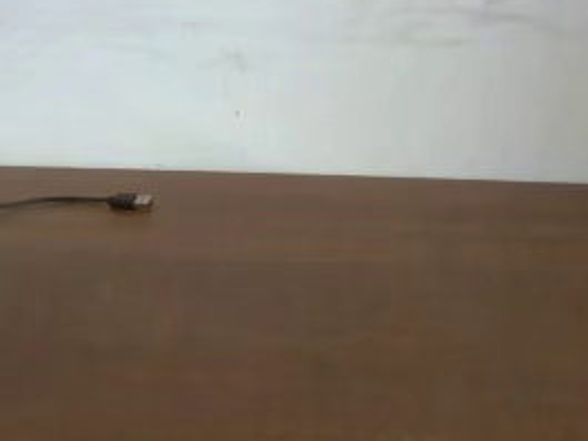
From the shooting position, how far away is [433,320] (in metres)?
0.433

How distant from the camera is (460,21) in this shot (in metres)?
0.569

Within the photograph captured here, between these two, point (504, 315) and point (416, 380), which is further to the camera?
point (504, 315)

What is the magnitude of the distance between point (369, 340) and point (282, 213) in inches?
6.76

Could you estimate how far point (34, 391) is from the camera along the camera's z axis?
367 millimetres

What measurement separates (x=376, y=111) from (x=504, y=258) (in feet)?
0.558

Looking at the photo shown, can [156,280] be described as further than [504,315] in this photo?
Yes

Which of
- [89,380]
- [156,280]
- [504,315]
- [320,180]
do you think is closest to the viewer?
[89,380]

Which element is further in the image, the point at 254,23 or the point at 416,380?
the point at 254,23

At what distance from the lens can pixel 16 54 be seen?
59.7 centimetres

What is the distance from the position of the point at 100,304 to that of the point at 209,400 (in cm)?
11.5

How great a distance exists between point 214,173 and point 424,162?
0.179 metres

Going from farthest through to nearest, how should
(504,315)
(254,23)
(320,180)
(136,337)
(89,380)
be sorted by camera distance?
(320,180)
(254,23)
(504,315)
(136,337)
(89,380)

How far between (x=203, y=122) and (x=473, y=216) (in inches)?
9.24

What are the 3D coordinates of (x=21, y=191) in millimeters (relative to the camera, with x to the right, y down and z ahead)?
(-228, -24, 589)

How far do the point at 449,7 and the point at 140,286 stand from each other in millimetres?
315

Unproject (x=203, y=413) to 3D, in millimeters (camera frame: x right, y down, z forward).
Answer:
(-46, 97, 355)

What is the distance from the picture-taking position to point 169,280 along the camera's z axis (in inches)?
18.48

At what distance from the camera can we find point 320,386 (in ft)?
1.237

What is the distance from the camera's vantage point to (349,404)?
0.365 meters

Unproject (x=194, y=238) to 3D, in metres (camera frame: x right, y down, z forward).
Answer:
(-0.073, 0.013, 0.521)

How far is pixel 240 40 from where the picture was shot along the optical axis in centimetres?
58.3

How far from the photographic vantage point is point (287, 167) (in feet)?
2.063
